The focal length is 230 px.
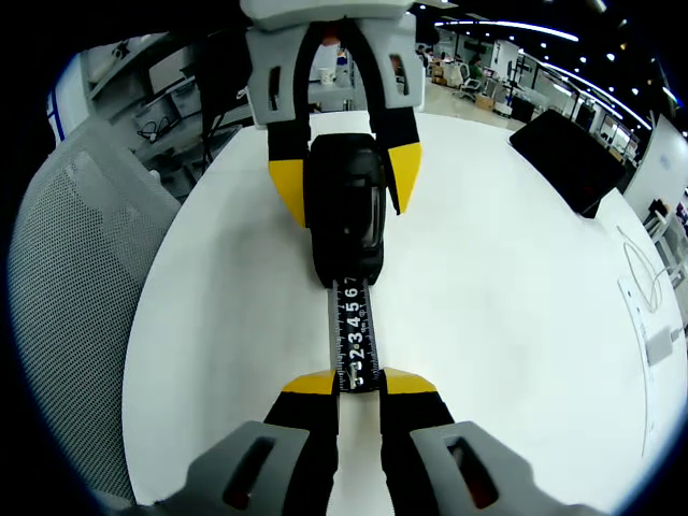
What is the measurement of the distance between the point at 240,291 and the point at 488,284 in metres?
0.191

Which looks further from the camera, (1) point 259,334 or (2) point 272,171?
(1) point 259,334

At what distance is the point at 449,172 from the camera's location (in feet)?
0.813

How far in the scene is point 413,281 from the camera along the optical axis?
0.160 m

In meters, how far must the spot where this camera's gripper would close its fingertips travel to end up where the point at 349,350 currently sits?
0.014

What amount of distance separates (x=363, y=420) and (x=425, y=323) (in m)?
0.073

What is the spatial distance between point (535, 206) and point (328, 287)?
0.275 metres

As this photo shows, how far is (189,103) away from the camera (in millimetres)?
770

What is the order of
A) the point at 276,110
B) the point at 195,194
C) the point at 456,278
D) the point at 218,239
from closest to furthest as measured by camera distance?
the point at 276,110, the point at 456,278, the point at 218,239, the point at 195,194

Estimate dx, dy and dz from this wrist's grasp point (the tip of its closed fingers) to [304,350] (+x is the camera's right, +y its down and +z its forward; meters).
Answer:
(-0.034, -0.008, 0.006)

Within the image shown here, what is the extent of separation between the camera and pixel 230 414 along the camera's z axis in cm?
10.4

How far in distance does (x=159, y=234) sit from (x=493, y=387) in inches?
14.40

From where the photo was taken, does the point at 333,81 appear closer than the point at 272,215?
No

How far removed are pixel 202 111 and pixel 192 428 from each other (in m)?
1.160

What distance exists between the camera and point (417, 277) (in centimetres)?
16.1

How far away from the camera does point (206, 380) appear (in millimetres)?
116

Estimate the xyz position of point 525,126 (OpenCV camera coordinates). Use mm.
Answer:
(357, -285, 306)

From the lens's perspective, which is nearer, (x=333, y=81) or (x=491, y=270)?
(x=491, y=270)

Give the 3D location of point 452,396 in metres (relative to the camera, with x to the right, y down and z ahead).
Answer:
(0.060, 0.080, 0.112)

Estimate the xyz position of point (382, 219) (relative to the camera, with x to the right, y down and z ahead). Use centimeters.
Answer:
(1.6, -2.4, 12.3)

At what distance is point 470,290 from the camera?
0.154 meters

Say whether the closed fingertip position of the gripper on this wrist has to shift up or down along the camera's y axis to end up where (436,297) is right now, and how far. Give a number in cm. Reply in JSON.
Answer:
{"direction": "up", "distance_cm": 3.8}

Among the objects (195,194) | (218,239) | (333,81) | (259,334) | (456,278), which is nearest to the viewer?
(259,334)

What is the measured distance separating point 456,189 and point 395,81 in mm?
166

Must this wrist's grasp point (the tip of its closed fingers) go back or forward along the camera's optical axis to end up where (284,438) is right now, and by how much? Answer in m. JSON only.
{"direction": "back", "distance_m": 0.076}

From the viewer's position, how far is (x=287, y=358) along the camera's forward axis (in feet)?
0.422

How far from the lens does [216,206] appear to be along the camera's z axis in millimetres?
220
